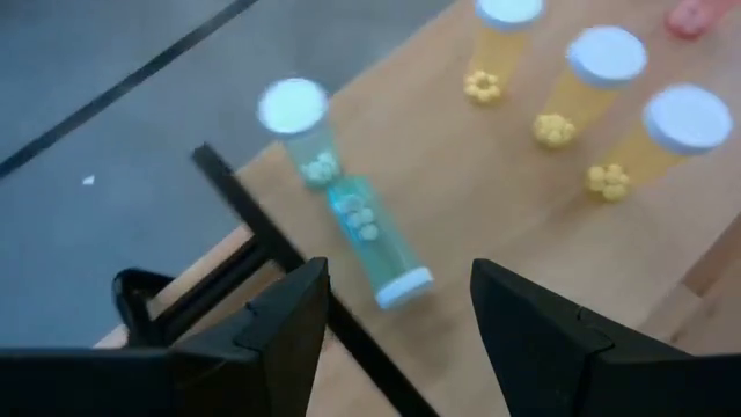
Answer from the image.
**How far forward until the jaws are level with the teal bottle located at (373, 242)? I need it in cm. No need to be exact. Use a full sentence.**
Looking down the gripper's axis, the fingertips are behind the teal bottle located at (373, 242) by 7 centimetres.

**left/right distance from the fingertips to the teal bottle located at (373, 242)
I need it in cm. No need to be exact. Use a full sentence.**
The left/right gap between the gripper fingers and the teal bottle located at (373, 242) measures 1 centimetre to the left.

